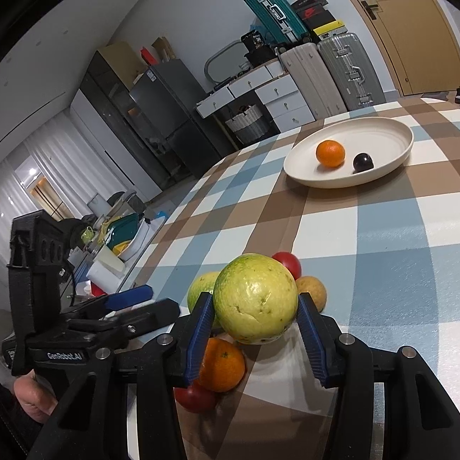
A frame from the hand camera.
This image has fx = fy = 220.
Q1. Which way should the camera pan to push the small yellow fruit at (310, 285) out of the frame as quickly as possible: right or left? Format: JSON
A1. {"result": "left"}

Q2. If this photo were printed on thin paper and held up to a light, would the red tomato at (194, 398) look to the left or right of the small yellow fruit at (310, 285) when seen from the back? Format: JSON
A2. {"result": "right"}

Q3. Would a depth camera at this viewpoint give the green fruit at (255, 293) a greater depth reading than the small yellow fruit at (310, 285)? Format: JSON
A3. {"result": "no"}

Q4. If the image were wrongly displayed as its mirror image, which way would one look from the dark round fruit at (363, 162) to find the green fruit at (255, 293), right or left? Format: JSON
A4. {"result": "right"}

